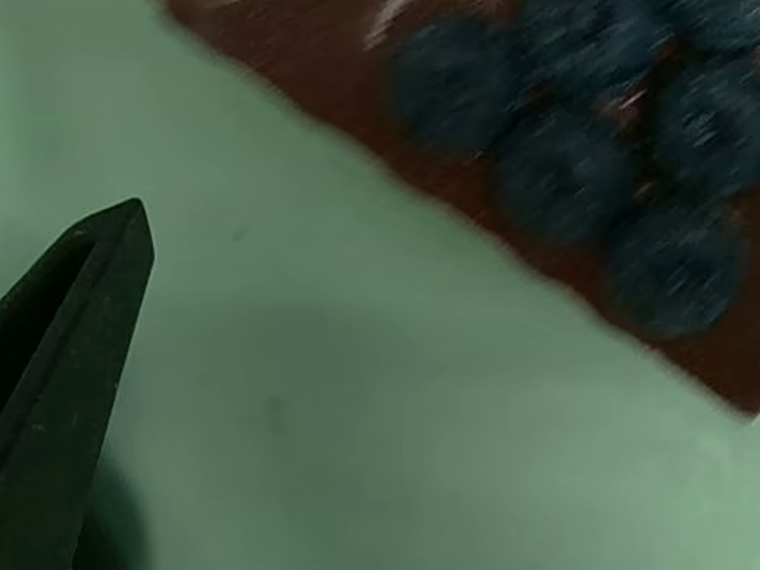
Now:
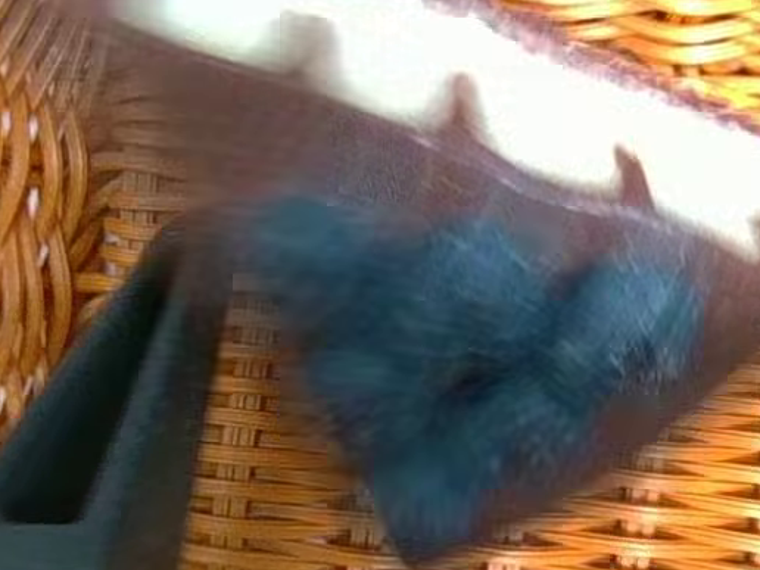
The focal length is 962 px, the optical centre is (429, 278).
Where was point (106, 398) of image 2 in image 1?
on the gripper
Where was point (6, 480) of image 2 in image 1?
on the gripper
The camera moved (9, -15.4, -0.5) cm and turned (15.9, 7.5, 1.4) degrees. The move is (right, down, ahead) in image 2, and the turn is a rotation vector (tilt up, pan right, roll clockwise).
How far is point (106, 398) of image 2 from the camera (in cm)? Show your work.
Match in image 1: it moves with the camera, so can't triangulate
Depth ≈ 9.9 cm
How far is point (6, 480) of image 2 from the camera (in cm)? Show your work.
Match in image 1: it moves with the camera, so can't triangulate
Depth ≈ 8.7 cm
